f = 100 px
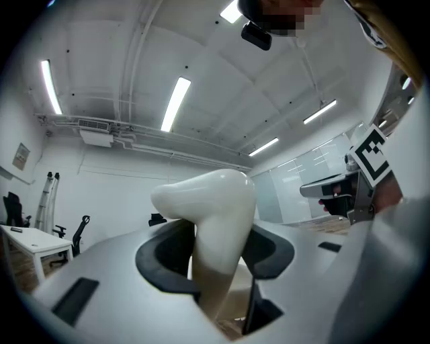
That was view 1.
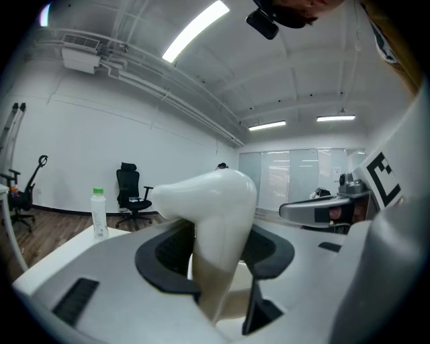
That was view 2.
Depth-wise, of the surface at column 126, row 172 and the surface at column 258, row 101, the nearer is the surface at column 126, row 172.
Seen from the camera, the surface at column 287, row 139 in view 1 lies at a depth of 11.9 feet.
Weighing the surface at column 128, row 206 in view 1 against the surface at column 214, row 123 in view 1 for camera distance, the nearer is the surface at column 128, row 206 in view 1.
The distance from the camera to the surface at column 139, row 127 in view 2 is 6.1 feet.
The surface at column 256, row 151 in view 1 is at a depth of 11.5 feet.
